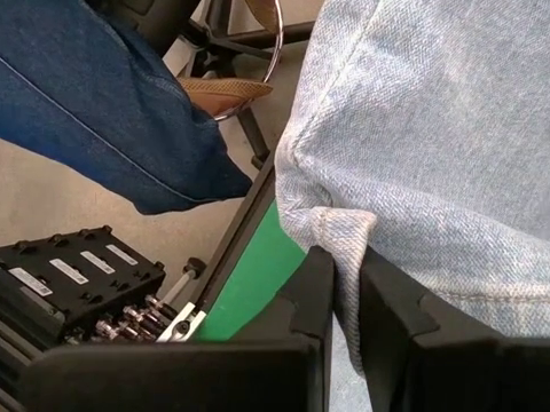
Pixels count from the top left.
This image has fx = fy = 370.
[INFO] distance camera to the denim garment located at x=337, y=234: 3.8 inches
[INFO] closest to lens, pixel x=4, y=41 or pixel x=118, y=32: pixel x=4, y=41
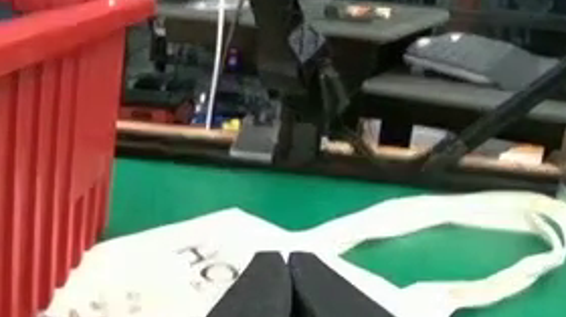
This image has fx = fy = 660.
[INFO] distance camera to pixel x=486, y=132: 30.8 inches
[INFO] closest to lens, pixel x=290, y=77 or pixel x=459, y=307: pixel x=459, y=307
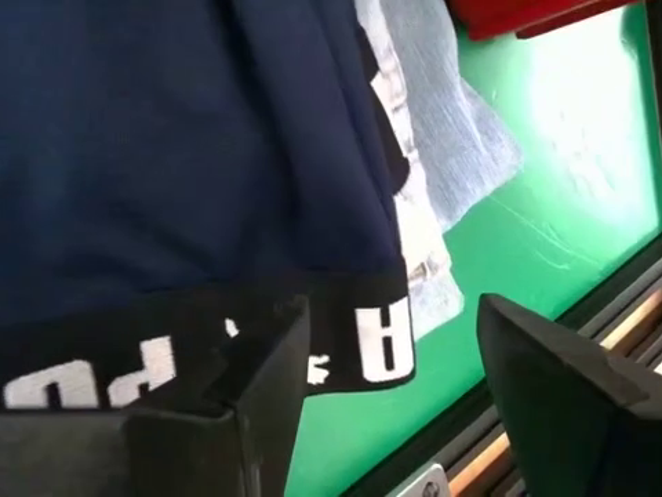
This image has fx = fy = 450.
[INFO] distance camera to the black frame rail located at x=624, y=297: 10.7 inches
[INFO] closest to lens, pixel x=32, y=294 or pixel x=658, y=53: pixel x=32, y=294
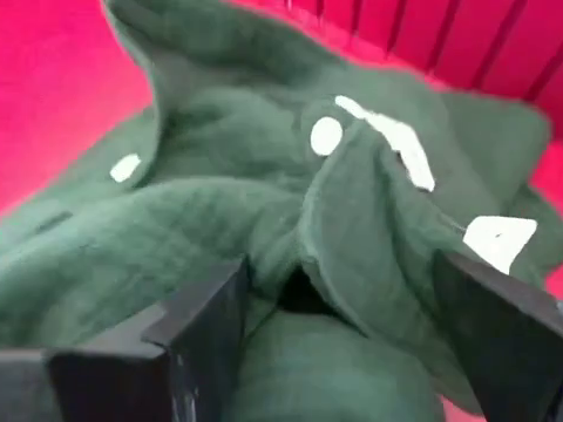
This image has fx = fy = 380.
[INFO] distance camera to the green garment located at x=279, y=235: 4.4 inches
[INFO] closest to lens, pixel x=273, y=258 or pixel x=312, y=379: pixel x=312, y=379
